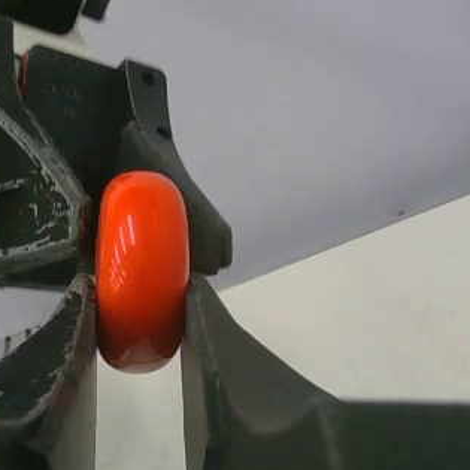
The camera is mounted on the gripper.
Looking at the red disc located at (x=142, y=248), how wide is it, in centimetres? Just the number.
2.0

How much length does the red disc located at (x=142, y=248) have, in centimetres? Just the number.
4.5

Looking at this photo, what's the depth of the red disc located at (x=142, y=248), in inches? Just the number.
4.9

